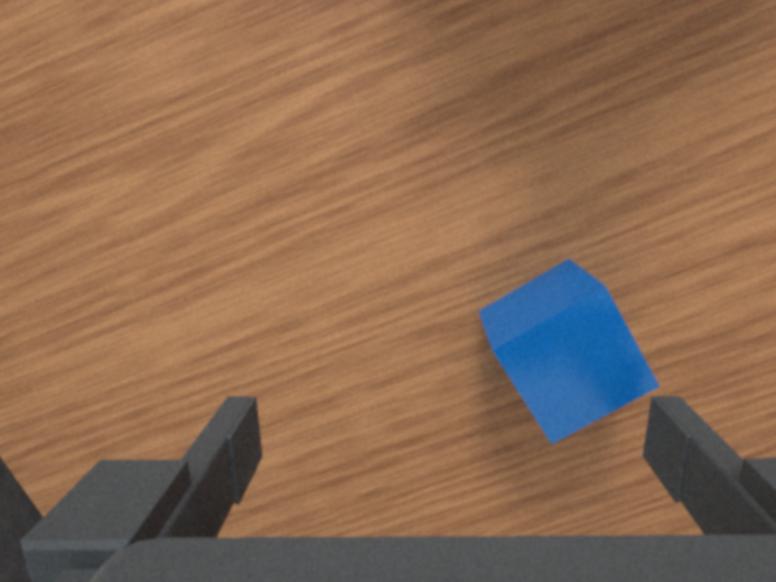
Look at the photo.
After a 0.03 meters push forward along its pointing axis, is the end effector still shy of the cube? no
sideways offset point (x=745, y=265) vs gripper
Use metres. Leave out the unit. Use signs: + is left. -0.106
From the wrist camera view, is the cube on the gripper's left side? no
